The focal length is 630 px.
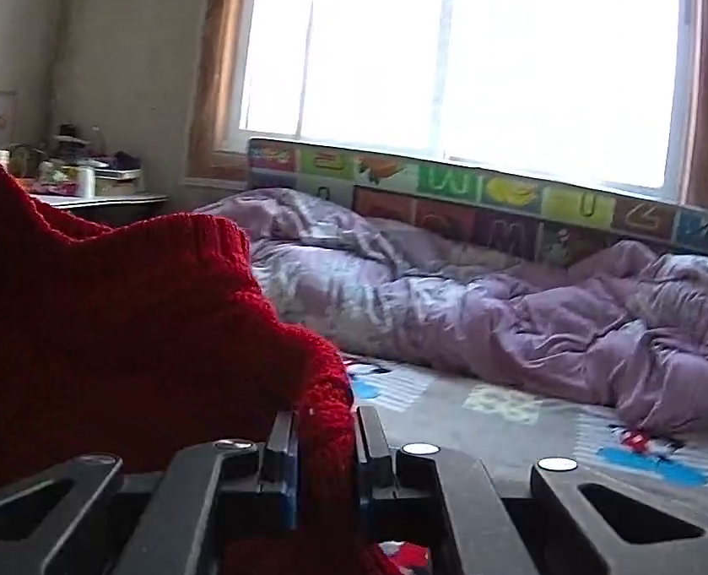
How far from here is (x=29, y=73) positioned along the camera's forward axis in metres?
2.124

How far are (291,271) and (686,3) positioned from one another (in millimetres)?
1316

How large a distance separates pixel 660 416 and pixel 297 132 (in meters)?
1.324

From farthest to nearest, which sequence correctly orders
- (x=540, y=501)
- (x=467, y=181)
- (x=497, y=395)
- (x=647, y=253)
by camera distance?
1. (x=467, y=181)
2. (x=647, y=253)
3. (x=497, y=395)
4. (x=540, y=501)

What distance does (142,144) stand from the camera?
2.106 metres

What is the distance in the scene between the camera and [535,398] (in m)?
1.223

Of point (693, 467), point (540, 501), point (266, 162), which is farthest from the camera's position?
point (266, 162)

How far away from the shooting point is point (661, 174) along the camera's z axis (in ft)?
5.102

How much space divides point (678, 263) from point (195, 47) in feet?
5.356

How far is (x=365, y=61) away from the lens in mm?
1814

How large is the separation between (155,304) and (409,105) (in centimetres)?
170.3

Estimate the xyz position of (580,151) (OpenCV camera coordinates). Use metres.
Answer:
(0.628, -0.372, 1.632)

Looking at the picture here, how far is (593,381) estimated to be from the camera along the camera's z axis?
4.071 feet

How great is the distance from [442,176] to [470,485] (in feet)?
5.412

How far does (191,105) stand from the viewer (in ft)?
6.584

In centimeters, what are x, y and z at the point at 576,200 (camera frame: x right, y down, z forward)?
(58.1, -22.3, 155.3)

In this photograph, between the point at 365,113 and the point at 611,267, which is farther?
the point at 365,113

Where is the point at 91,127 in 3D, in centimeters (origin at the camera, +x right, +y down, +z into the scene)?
(-99.4, -60.4, 218.5)

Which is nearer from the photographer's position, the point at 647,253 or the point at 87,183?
the point at 647,253

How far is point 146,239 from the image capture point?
0.192 m

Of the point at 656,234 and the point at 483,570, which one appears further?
the point at 656,234

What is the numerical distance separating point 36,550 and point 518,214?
5.412ft

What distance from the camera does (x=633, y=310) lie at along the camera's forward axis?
1.326 m
